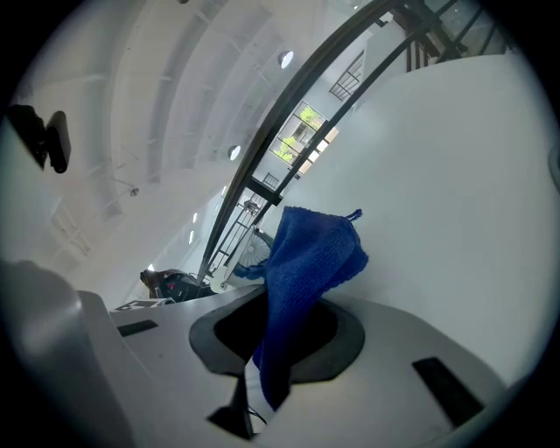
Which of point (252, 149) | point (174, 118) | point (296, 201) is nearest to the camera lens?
point (296, 201)

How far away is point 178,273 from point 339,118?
157.0 centimetres

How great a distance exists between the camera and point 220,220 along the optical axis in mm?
898

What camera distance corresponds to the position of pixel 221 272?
0.694 metres

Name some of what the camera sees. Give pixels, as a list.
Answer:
- cloth (306, 262)

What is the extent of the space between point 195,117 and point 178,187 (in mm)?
2166

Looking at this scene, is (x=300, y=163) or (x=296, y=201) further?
(x=300, y=163)

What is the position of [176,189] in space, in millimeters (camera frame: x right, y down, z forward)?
(-3291, -1045, 3461)

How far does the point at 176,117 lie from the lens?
223.2 centimetres

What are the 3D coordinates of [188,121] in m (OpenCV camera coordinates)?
(-2.514, -2.756, 2.628)

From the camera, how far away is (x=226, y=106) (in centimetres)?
326.6

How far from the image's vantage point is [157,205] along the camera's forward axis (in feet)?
9.592

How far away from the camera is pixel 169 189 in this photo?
3.212 metres

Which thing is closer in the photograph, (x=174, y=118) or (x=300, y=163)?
(x=300, y=163)

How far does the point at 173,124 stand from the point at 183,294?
3852 mm

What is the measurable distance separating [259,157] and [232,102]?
15.571ft

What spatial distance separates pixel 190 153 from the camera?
11.482 feet

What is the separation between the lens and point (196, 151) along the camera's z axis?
144.63 inches
